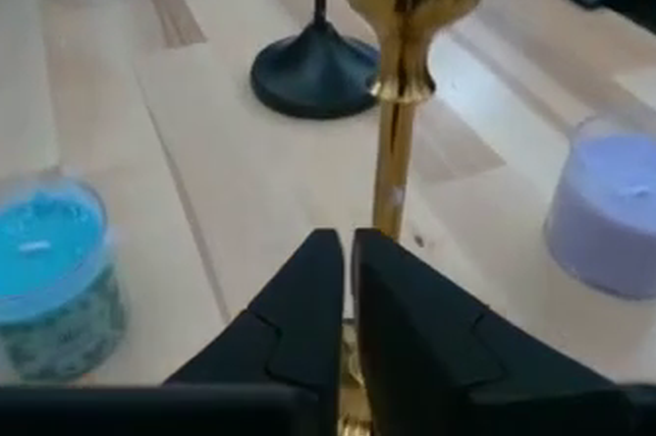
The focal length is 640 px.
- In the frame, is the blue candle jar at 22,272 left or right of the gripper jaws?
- left
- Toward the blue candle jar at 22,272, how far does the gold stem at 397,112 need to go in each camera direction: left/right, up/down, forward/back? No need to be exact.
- left 0.09 meters, then down 0.04 meters, then forward 0.07 meters
